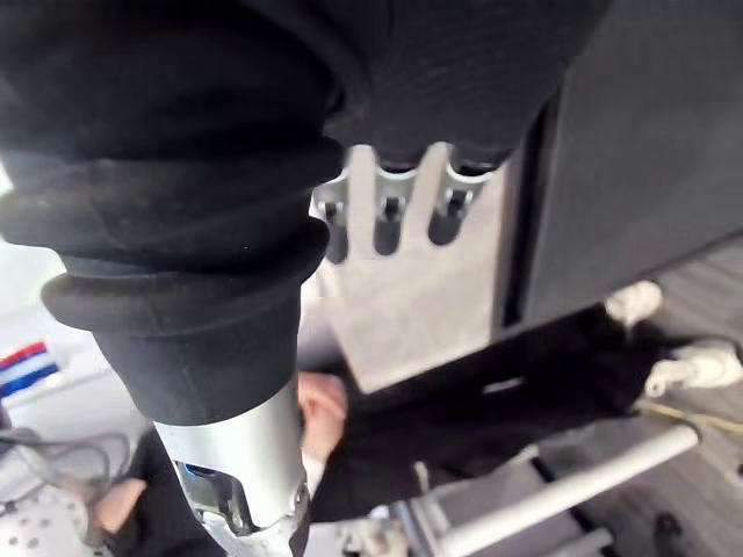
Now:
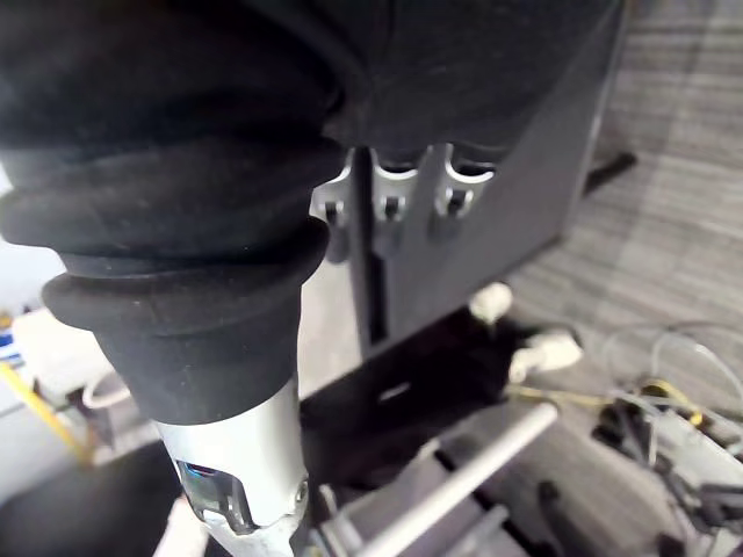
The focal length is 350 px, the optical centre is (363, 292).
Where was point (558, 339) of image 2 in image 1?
[717, 354]
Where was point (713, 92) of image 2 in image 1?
out of view
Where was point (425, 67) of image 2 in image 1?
on the gripper
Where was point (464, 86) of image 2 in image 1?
on the gripper
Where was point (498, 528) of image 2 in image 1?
[596, 552]
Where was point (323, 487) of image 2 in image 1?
[418, 465]
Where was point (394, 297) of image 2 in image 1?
[536, 279]
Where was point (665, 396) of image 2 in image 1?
out of view
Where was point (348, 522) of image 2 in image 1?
[438, 504]
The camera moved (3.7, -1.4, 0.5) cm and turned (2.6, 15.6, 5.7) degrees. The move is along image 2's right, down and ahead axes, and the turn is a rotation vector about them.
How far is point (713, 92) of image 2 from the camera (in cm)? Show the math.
Same point in image 1: out of view, so can't triangulate
Depth by eye ≈ 46.4 cm
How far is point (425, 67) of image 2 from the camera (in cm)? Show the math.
Same point in image 1: it moves with the camera, so can't triangulate
Depth by eye ≈ 6.3 cm
